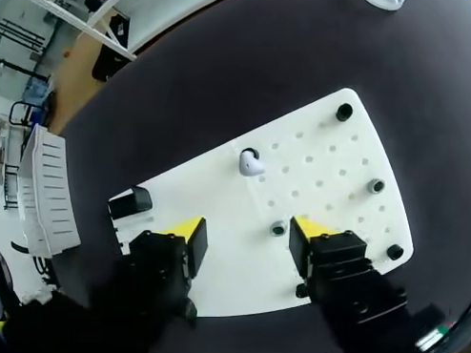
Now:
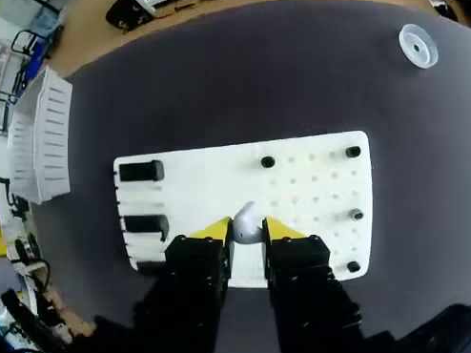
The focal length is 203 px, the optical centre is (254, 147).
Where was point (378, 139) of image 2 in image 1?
[369, 92]
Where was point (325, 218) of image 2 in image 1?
[339, 202]
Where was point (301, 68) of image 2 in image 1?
[262, 49]
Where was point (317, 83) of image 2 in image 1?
[282, 58]
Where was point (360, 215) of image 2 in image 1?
[381, 184]
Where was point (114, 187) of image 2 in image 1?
[114, 229]
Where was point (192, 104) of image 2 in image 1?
[165, 122]
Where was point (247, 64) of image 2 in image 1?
[207, 65]
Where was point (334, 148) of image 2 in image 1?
[321, 116]
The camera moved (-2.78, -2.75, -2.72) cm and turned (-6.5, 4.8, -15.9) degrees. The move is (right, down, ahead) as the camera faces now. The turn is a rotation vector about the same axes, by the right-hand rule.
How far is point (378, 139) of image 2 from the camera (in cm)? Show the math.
Match in image 1: (369, 92)
Lens distortion: too large to triangulate
Depth ≈ 17.9 cm
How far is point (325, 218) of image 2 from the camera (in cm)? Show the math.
Match in image 1: (339, 202)
Lens distortion: too large to triangulate
Depth ≈ 17.7 cm
